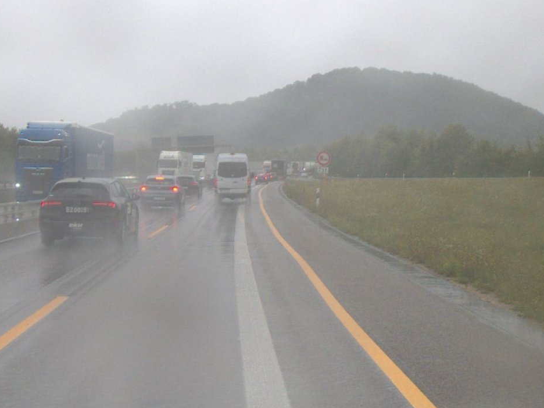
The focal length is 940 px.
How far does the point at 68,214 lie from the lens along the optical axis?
1874 centimetres

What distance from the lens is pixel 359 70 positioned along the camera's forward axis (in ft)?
156

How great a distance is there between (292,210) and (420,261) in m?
29.9

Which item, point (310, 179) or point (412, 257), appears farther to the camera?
point (310, 179)

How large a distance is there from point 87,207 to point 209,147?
29.5m

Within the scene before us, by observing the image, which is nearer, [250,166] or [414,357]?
[414,357]

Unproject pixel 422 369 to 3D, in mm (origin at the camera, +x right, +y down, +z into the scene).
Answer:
(1195, 1248, 7530)

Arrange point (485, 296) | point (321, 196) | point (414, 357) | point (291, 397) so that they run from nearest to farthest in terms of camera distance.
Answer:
point (291, 397)
point (414, 357)
point (485, 296)
point (321, 196)

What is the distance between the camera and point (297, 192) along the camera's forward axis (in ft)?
158

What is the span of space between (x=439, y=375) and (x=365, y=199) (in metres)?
40.8

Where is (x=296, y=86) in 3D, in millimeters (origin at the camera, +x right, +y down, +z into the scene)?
(1211, -5650, 47303)

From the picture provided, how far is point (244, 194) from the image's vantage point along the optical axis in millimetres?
50090

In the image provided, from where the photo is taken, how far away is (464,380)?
718cm

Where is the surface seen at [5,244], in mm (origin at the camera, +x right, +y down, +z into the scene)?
(-6232, 900, 21797)

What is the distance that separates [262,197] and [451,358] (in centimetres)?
4041

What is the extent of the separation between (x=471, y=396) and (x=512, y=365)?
1209 millimetres

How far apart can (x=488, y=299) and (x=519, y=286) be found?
0.72m

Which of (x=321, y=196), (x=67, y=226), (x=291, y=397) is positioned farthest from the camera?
(x=321, y=196)

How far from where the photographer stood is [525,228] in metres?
28.7

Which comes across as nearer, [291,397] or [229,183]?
[291,397]

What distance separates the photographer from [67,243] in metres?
18.7

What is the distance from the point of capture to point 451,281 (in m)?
14.8

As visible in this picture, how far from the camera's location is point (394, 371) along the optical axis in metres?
7.49
